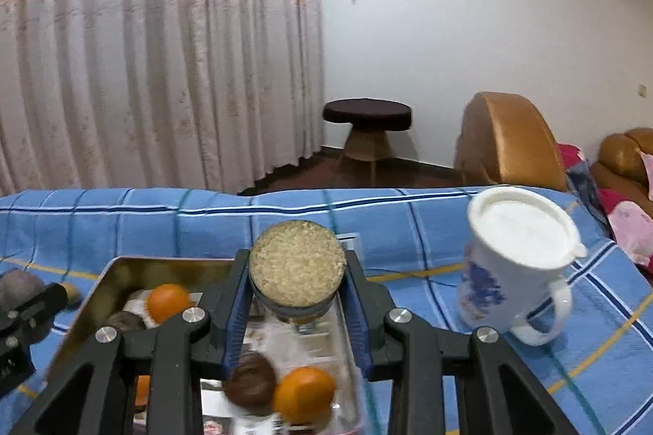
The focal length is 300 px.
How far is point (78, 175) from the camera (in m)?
0.942
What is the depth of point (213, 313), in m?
0.079
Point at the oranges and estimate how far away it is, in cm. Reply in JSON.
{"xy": [304, 392], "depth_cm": 14.0}
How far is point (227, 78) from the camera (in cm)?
153.8
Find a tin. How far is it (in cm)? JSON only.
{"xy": [96, 307], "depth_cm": 19.1}
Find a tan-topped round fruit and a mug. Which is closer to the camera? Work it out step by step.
Tan-topped round fruit: at (297, 264), depth ~ 9.9 cm
Mug: at (517, 264), depth ~ 14.4 cm
Compare the depths: 9.9 < 14.4
Closer to the camera: tan-topped round fruit
